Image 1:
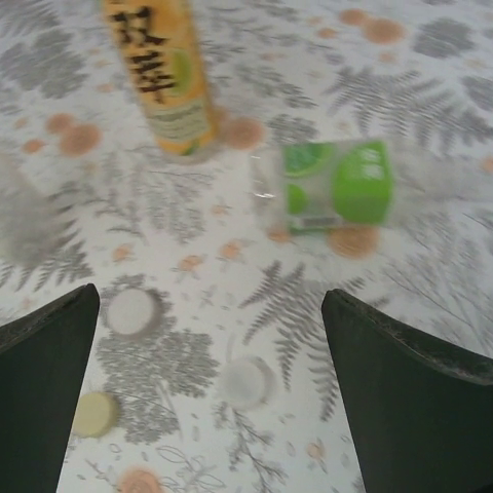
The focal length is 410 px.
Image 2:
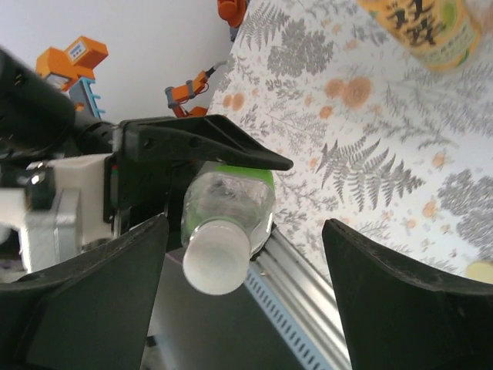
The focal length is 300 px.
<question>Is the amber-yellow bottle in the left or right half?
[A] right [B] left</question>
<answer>A</answer>
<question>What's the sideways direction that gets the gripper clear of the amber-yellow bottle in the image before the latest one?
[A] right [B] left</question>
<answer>A</answer>
